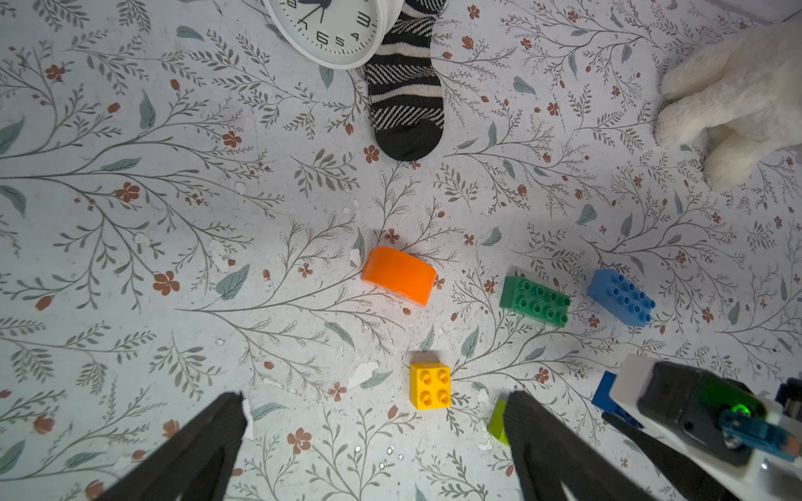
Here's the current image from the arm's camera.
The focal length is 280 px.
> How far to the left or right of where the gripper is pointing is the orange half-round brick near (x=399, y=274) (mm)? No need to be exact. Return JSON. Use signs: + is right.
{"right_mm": 15}
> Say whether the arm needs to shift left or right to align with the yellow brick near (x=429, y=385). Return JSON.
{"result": "right"}
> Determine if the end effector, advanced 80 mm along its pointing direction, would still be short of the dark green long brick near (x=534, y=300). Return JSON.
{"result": true}
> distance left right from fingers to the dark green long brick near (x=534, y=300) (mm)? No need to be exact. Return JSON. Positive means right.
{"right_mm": 154}
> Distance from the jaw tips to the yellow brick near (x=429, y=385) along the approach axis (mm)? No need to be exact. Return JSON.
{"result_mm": 105}
